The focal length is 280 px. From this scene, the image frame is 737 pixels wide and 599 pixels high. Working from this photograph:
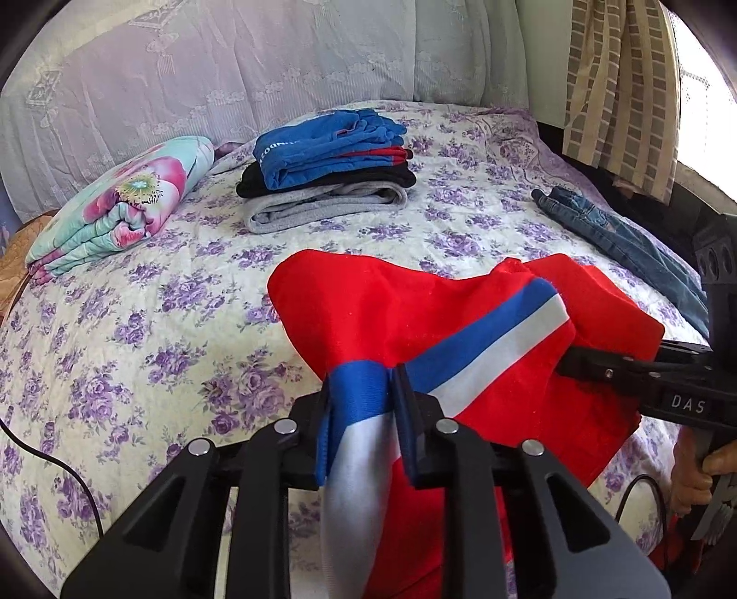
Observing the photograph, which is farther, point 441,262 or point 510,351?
point 441,262

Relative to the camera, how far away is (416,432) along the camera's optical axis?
7.6 centimetres

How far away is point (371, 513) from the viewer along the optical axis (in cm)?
7.8

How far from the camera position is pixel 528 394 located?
0.396 feet

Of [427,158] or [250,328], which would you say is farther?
[427,158]

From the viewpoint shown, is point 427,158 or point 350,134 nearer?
point 350,134

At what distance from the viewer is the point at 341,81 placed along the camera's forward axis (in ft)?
1.89

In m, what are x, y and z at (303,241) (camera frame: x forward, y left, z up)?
(0.335, 0.076, 0.075)

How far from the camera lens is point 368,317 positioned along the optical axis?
13.6 cm

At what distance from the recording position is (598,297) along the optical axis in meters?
0.13

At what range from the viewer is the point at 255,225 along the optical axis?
36.3cm

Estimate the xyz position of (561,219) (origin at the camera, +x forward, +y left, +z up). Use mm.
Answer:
(383, -333, 143)

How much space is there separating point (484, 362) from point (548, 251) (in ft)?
0.92

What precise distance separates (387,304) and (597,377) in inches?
4.90

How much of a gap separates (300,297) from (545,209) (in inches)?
18.85

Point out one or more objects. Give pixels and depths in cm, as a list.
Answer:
- bed [138,323]: 22.7 cm
- red pants [415,323]: 14.7 cm

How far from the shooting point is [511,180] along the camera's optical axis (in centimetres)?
54.7

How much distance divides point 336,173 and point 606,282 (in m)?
0.35
